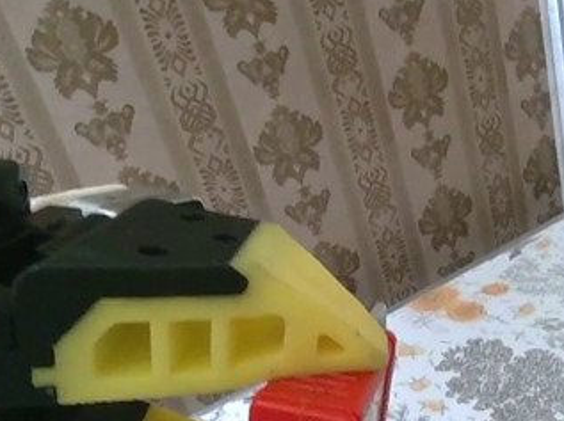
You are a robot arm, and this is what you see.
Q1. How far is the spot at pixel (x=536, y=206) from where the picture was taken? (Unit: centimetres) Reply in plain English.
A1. 77.0 cm from the camera.

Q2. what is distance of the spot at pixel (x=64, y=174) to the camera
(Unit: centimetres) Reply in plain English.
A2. Looks like 56.1 cm.

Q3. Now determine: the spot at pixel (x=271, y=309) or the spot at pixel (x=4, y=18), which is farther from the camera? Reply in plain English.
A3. That would be the spot at pixel (x=4, y=18).

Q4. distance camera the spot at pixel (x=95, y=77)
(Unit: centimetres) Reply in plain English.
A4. It's about 55.4 cm away.

